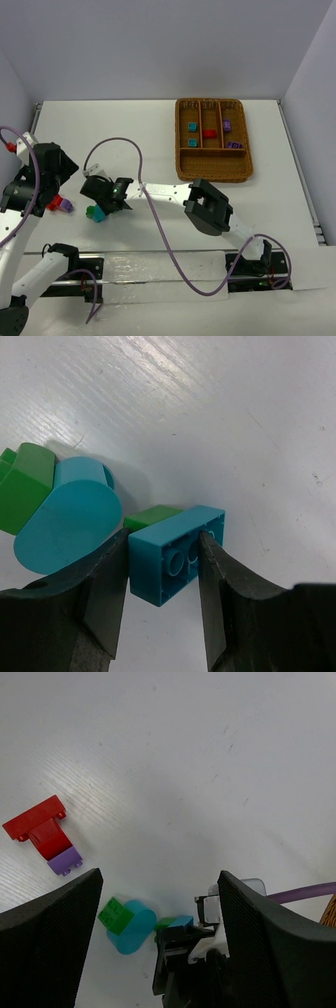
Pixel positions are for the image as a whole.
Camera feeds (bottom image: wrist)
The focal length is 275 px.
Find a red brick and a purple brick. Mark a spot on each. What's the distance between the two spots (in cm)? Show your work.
Red brick: at (36, 823), depth ≈ 29.6 cm
Purple brick: at (64, 859), depth ≈ 29.2 cm
Gap in the image plane ≈ 5.1 cm
Depth gap = 29.6 - 29.2 = 0.4 cm
Straight-line distance = √(gap in the image plane² + depth gap²) = √(5.1² + 0.4²) = 5.1 cm
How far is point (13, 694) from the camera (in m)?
0.333
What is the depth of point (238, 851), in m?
0.426
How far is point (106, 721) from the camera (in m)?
0.367
